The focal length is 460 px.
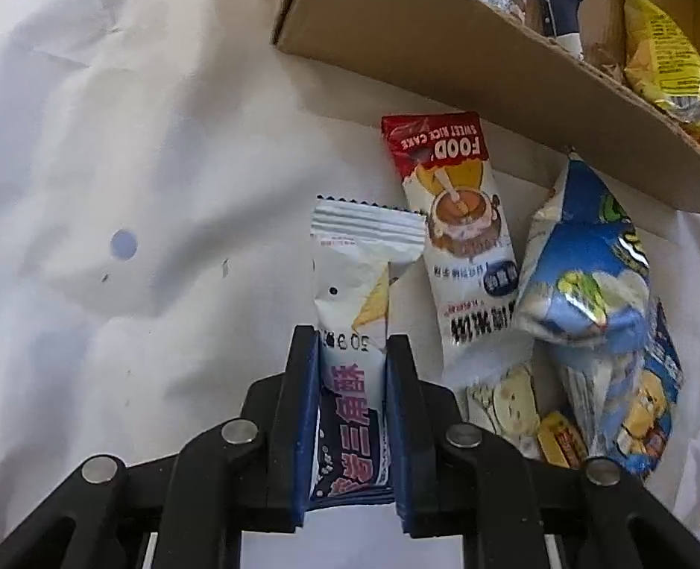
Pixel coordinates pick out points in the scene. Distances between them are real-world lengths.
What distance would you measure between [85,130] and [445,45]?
0.126m

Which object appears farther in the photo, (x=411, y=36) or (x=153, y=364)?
(x=153, y=364)

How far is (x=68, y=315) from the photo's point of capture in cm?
13.9

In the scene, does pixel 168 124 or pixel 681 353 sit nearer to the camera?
pixel 168 124

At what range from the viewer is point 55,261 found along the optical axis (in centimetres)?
13.7

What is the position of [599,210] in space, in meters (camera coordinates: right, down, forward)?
(0.100, -0.027, 0.162)

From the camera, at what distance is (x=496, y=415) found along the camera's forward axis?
171 mm

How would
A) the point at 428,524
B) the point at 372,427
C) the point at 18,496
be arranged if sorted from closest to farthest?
1. the point at 428,524
2. the point at 372,427
3. the point at 18,496

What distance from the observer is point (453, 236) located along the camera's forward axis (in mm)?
161

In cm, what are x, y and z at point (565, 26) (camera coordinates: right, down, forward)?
(10.9, -12.6, 18.5)

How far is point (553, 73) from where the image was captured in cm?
11.0

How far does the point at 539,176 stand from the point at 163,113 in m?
0.161

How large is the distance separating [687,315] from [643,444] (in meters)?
0.102

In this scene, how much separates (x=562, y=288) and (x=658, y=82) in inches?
5.72

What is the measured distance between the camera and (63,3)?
13.0 centimetres

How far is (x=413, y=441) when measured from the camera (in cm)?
7.8

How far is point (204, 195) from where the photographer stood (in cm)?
15.2

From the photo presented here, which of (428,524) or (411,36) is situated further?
(411,36)

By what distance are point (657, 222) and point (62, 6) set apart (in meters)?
0.317

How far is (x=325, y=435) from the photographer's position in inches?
4.14

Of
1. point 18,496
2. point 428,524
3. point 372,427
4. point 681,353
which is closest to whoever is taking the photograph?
point 428,524

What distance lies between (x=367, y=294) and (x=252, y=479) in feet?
0.171

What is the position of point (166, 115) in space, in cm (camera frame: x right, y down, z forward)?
(-6.6, -5.9, 14.7)
